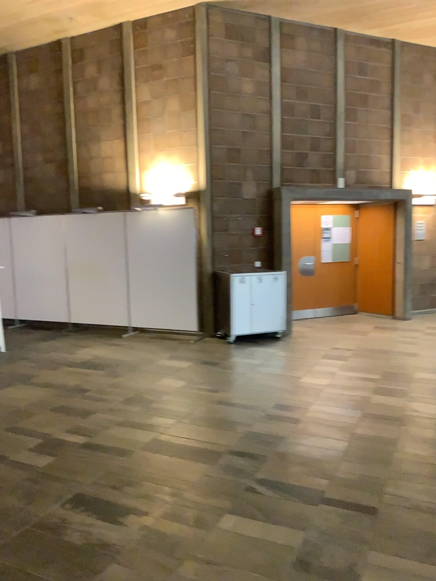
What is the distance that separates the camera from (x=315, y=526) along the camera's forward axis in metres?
2.50

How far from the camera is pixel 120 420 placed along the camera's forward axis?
13.2 feet

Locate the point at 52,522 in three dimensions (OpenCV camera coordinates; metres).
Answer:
(-0.89, 1.25, 2.60)

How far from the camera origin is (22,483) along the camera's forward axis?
3.02 m

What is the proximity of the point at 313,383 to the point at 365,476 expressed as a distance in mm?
1895

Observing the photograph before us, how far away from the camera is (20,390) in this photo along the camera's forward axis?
4898mm

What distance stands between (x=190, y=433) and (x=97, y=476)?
2.79 ft

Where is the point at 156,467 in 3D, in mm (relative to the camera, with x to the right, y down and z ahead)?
(-407, 1171, 3180)

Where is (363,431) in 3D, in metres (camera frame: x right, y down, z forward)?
(1.10, 1.08, 3.68)

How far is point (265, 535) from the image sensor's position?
244 cm

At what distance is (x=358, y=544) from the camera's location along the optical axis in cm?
235

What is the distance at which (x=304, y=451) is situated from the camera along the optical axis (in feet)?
11.1

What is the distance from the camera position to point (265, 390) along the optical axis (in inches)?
186

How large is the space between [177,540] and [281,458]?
3.52ft

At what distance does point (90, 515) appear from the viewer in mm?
2650
